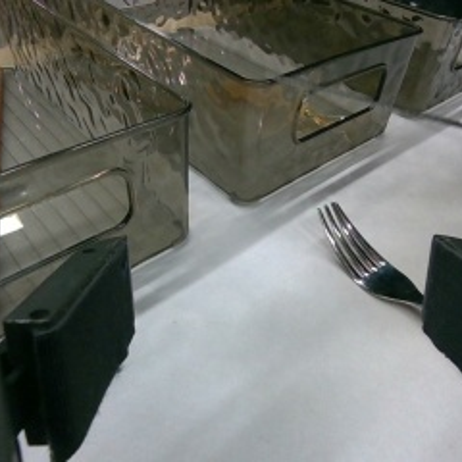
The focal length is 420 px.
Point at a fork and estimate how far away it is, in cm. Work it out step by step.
Location: (372, 272)
Opposite edges: (319, 215), (403, 303)
Apparent size = √((403 − 319)² + (303 − 215)²) = 122 px
Physical size ≈ 6.4 cm
Distance = focal length × physical size ÷ apparent size = 420 × 6.4 ÷ 122 = 22.0 cm
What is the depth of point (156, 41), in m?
0.234
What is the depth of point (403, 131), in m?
0.326
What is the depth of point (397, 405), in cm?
16.6
